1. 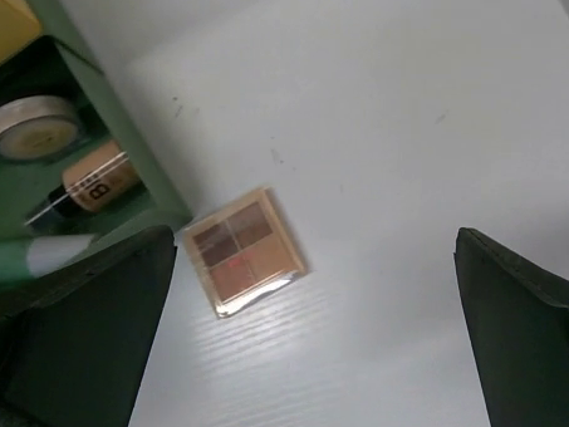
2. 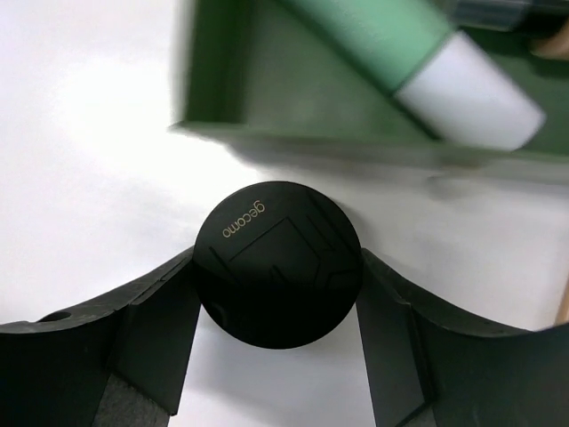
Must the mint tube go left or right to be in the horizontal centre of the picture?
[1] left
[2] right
1
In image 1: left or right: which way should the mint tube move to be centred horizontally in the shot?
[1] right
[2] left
1
